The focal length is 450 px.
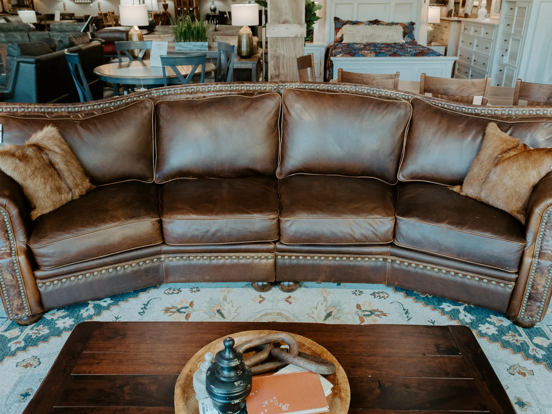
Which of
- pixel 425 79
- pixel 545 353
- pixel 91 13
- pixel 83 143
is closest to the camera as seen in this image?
pixel 545 353

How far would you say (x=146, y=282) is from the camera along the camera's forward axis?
2.26 meters

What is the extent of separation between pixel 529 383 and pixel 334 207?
3.56 ft

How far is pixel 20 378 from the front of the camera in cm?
178

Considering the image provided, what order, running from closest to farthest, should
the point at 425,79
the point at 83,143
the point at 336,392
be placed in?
the point at 336,392 < the point at 83,143 < the point at 425,79

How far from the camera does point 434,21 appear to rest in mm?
8442

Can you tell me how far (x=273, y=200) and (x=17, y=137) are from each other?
4.43 feet

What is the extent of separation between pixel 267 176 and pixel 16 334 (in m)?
1.48

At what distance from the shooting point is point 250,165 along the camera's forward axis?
8.46ft

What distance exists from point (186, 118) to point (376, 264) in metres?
1.31

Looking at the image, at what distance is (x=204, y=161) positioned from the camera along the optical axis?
254 cm

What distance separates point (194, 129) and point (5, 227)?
106cm

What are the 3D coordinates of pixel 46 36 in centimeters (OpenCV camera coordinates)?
(-442, -329, 861)

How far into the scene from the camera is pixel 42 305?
6.88 ft

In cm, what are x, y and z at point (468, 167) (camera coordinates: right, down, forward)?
(104, -21, 242)

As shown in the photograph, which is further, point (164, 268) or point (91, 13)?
point (91, 13)

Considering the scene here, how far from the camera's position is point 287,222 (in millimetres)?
2190

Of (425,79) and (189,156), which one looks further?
(425,79)

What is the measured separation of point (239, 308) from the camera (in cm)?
222

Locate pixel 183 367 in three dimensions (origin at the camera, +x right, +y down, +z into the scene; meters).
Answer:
(-0.27, 0.47, 1.30)

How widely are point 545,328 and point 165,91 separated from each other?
2381mm

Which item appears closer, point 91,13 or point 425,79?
point 425,79

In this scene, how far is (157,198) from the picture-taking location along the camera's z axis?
7.77ft
